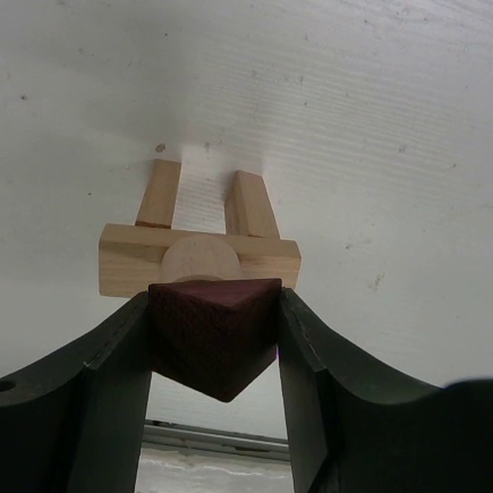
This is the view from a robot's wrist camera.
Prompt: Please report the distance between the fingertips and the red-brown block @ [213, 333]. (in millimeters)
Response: about 27 millimeters

